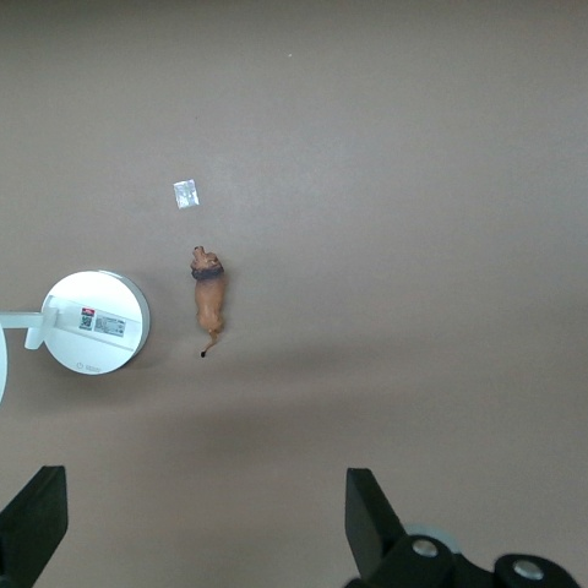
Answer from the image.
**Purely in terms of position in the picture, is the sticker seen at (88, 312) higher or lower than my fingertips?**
Higher.

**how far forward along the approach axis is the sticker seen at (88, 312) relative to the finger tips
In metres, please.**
0.372 m.

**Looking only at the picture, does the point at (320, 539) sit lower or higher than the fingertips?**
Lower.

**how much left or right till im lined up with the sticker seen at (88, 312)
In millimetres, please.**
Left by 158 mm.

